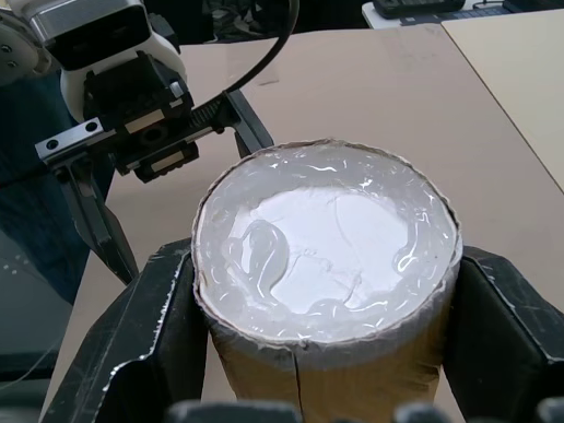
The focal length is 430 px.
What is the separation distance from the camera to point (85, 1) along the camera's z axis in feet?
0.525

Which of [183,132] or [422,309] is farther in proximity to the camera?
[183,132]

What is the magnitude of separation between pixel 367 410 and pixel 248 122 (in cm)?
17.0

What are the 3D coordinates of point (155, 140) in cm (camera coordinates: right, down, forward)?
(-6.3, -3.5, 21.8)

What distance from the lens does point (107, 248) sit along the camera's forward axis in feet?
0.627

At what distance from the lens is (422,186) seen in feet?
0.297

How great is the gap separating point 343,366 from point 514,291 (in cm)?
3.1

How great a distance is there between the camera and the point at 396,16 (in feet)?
3.267

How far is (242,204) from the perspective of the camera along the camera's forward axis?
0.300 feet

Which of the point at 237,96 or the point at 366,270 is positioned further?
the point at 237,96

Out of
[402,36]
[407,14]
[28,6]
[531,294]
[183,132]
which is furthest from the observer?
[407,14]

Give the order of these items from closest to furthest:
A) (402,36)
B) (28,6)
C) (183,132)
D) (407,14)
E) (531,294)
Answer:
(531,294)
(28,6)
(183,132)
(402,36)
(407,14)

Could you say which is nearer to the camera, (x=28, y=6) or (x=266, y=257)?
(x=266, y=257)

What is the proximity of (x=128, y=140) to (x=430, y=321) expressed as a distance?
175 mm

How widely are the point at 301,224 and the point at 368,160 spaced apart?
2.2 cm

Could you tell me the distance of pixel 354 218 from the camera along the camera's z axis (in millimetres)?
88

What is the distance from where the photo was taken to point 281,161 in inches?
3.86

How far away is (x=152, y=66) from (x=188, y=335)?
15.1cm

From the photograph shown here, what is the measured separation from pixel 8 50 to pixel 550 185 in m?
0.418

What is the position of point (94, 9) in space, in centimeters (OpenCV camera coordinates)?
(-6.8, -7.4, 16.0)

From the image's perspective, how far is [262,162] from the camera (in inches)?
3.86

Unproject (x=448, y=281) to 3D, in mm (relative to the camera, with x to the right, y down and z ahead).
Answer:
(29, 12, 73)

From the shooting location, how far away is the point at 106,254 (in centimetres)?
19.1
